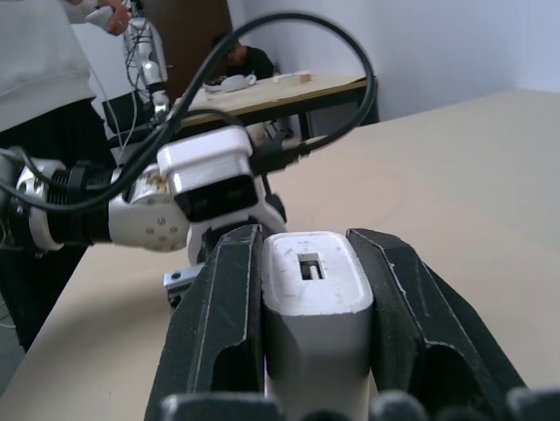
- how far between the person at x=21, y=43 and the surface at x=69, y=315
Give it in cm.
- 68.7 centimetres
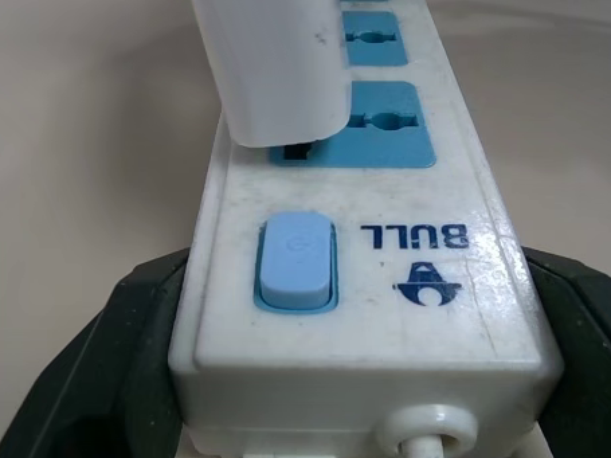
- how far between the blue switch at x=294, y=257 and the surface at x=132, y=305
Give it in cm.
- 2.5 centimetres
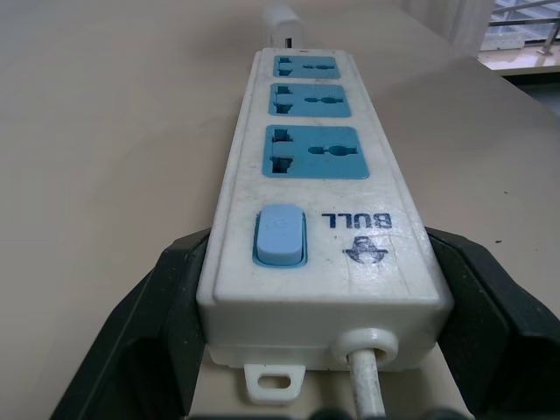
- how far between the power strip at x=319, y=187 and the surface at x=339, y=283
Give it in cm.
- 3.3 centimetres
